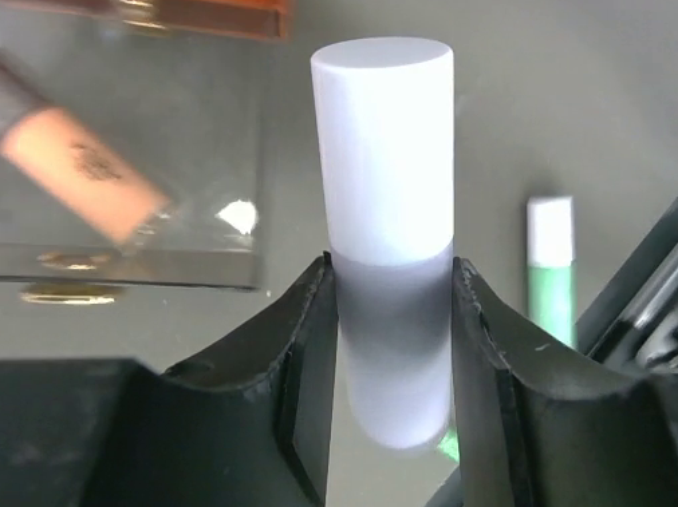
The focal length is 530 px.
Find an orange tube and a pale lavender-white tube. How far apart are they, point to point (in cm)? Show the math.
Orange tube: at (77, 155), depth ≈ 22.9 cm
Pale lavender-white tube: at (382, 135), depth ≈ 11.1 cm
Gap in the image plane ≈ 13.7 cm
Depth gap = 22.9 - 11.1 = 11.8 cm
Distance = sqrt(gap in the image plane^2 + depth gap^2) = sqrt(13.7^2 + 11.8^2) = 18.1 cm
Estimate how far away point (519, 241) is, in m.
0.388
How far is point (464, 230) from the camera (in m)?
0.379
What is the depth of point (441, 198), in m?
0.124
